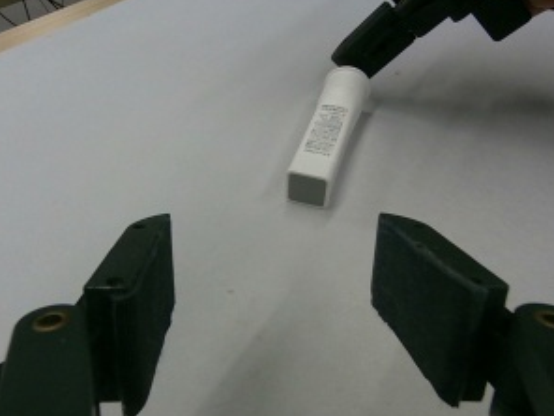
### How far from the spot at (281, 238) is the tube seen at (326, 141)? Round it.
about 5 cm

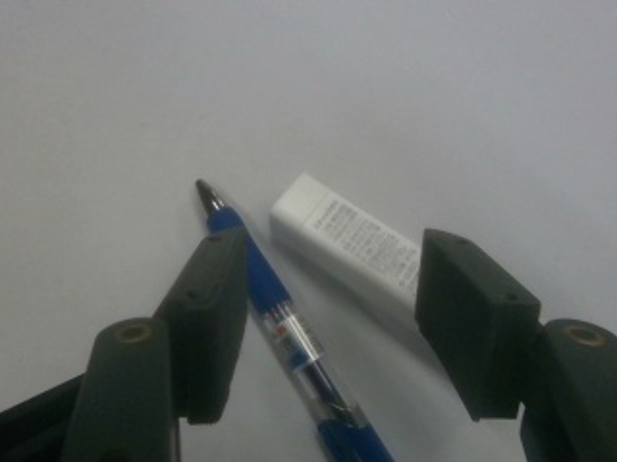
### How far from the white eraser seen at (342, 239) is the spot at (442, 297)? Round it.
about 5 cm

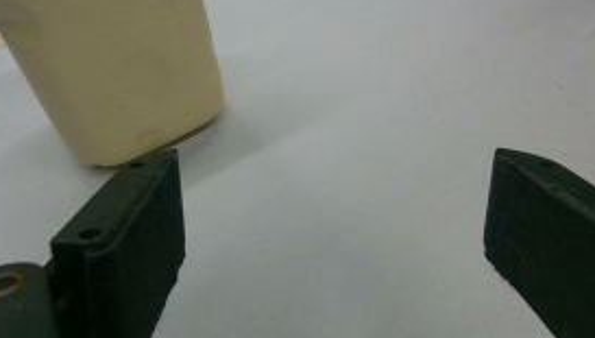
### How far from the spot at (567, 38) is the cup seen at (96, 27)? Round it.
about 26 cm

